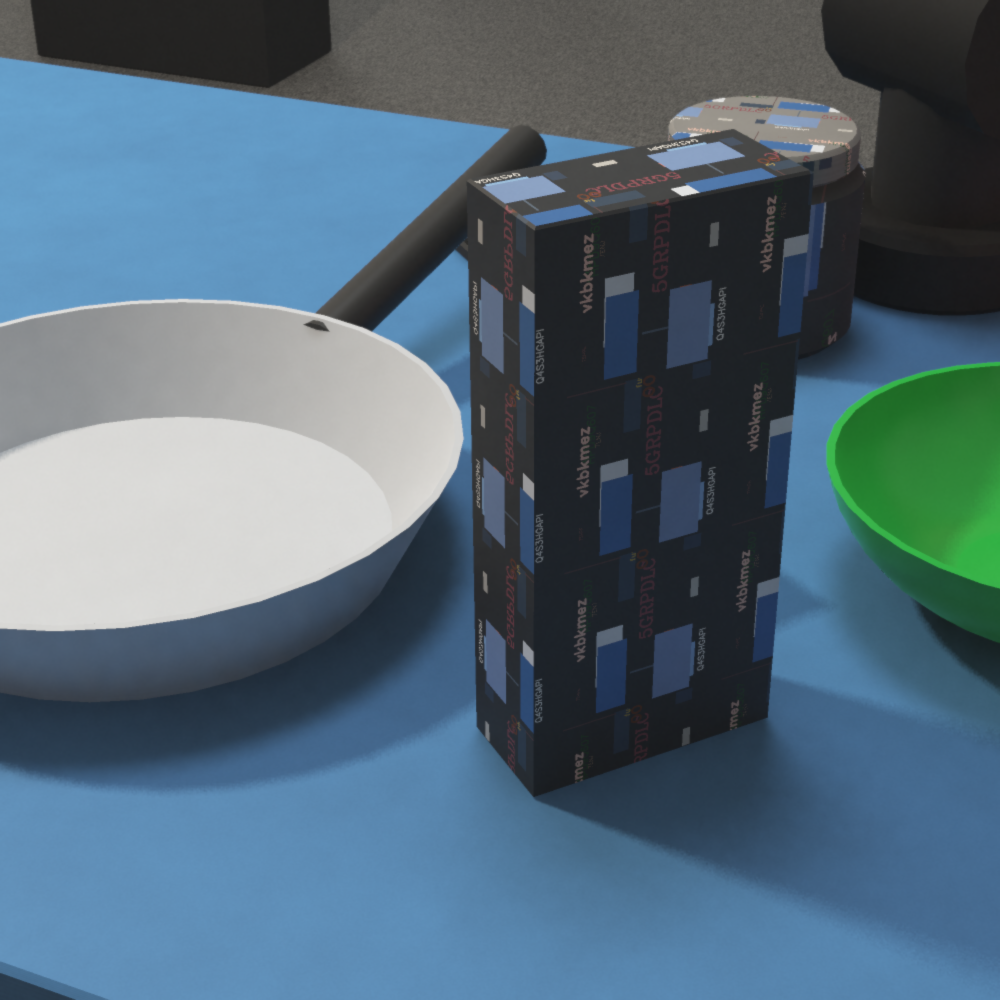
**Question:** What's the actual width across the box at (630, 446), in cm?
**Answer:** 9.3 cm wide.

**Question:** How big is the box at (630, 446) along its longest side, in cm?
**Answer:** Somewhere around 18.8 cm.

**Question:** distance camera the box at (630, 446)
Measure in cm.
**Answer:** It's 50.5 cm away.

